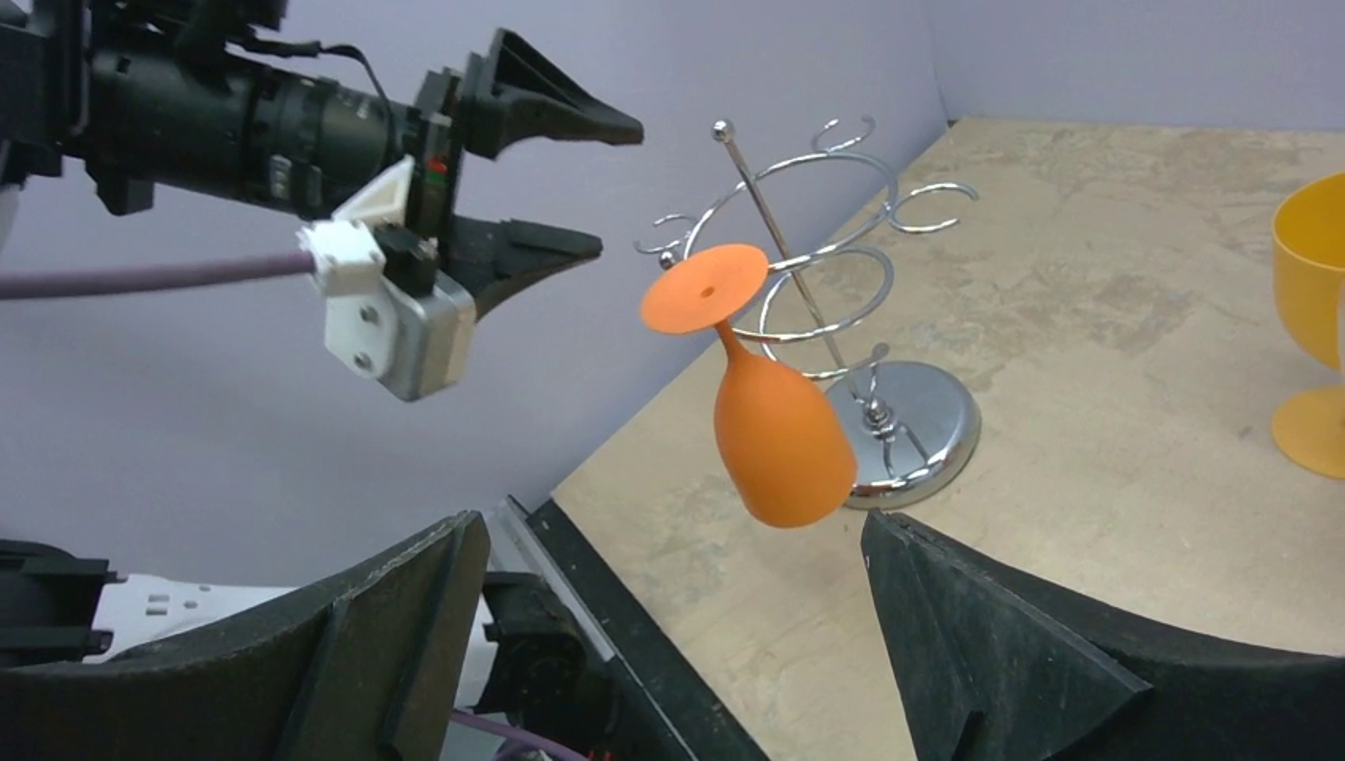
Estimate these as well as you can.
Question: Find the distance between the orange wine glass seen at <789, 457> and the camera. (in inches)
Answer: approximately 16.4 inches

